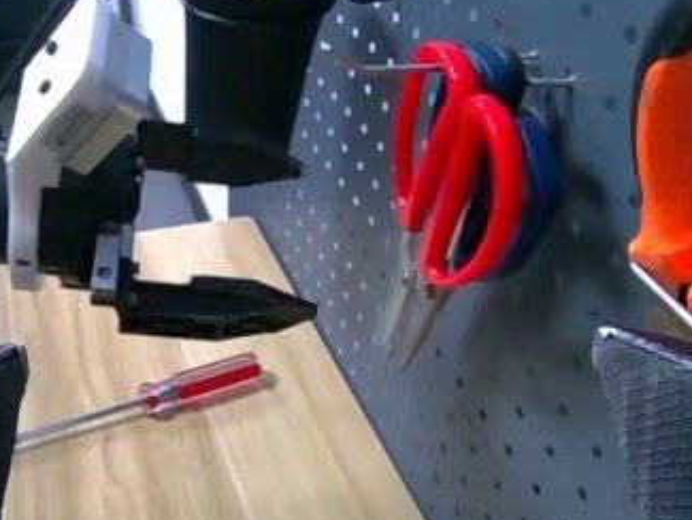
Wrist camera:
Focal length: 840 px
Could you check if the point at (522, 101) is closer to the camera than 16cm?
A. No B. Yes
A. No
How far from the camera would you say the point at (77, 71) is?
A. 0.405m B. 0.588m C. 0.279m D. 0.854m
C. 0.279m
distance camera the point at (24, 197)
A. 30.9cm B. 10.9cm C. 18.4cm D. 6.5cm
A. 30.9cm
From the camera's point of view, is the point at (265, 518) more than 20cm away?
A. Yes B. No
A. Yes
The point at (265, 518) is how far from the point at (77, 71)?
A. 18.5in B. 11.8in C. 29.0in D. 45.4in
B. 11.8in
